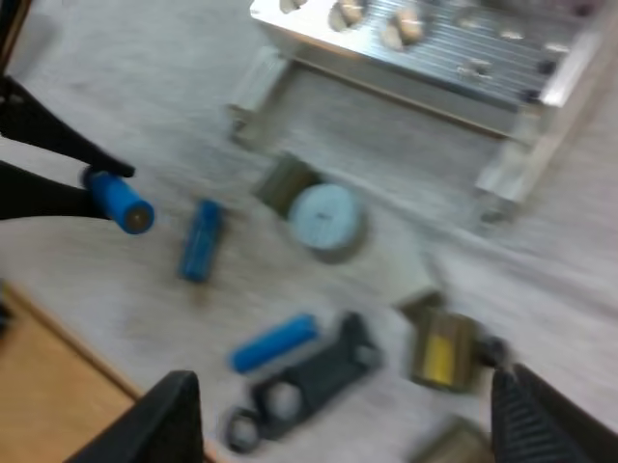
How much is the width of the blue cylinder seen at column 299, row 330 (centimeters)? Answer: approximately 1.8 cm
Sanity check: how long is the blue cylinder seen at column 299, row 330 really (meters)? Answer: approximately 0.066 m
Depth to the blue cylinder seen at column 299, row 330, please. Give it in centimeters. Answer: approximately 39.7 cm
